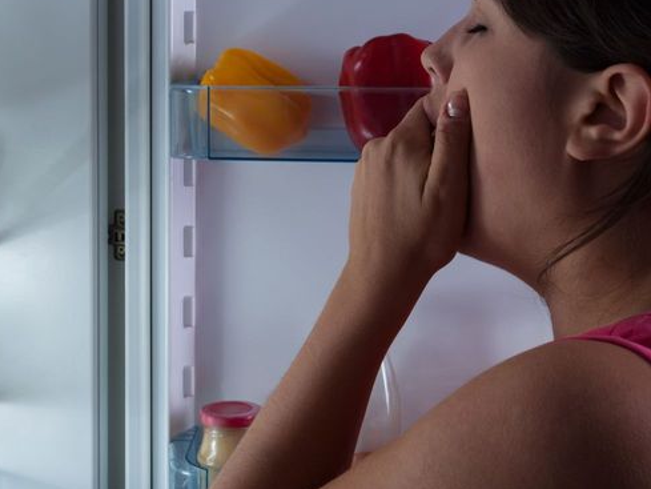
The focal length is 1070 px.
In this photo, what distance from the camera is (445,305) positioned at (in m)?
1.43

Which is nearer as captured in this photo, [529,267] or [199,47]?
[529,267]

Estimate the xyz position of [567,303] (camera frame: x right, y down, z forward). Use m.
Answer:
(0.17, 0.04, 0.77)

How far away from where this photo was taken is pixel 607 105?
27.8 inches

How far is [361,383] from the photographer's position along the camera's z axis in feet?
2.88

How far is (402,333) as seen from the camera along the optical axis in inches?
56.9

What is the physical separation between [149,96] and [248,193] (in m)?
0.19

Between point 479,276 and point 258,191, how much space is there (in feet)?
1.04

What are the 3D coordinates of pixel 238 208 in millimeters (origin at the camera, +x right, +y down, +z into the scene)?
(-118, -49, 1458)

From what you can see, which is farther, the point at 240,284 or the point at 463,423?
the point at 240,284

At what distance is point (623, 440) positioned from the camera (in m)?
0.58

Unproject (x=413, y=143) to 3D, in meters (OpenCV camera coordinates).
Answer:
(0.07, -0.08, 0.89)

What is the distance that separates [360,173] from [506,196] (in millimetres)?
179

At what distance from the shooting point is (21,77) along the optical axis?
148 cm

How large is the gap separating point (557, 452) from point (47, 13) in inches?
42.8

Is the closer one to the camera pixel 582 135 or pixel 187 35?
pixel 582 135

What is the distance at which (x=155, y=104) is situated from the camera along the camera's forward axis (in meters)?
1.40

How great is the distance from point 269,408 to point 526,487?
1.09 feet

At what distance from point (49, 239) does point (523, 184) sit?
0.89 metres

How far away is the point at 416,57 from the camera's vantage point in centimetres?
127

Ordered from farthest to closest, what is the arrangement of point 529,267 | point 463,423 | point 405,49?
point 405,49
point 529,267
point 463,423

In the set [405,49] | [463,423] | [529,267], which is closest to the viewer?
[463,423]

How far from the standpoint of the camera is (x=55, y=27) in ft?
4.74
